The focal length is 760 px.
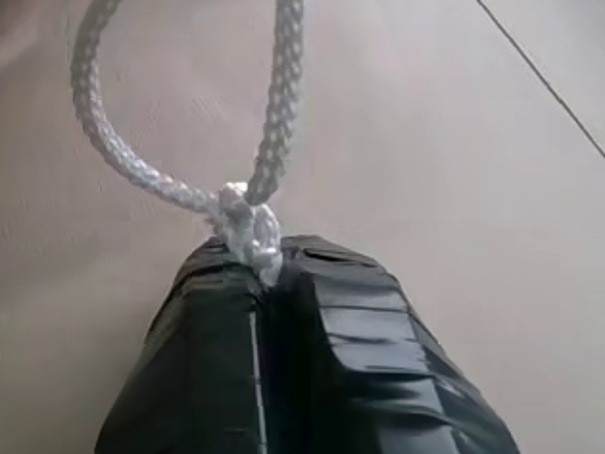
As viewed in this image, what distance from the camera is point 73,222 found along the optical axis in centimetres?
10.1

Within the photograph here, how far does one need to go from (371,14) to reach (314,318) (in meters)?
0.116

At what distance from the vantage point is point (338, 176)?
0.138 metres

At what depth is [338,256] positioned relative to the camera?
87mm

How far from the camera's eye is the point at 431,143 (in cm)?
15.9

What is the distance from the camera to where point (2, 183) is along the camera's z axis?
96mm

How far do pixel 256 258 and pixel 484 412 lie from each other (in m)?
0.029

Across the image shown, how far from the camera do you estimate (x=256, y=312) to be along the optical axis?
0.072m

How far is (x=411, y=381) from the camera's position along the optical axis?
2.63 inches

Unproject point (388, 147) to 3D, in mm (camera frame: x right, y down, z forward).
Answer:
(16, -15, 150)

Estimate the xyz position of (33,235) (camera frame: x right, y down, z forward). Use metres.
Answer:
(-0.035, 0.001, 0.097)

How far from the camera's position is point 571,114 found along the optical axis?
19.8 centimetres

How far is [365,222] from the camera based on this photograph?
5.33 inches

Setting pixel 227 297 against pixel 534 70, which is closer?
pixel 227 297

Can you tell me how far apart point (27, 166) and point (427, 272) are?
71 mm

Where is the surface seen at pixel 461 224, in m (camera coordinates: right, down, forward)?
(0.029, -0.001, 0.150)

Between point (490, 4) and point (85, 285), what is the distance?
147mm

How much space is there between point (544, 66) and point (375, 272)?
13.9 cm

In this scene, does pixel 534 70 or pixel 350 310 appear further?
pixel 534 70
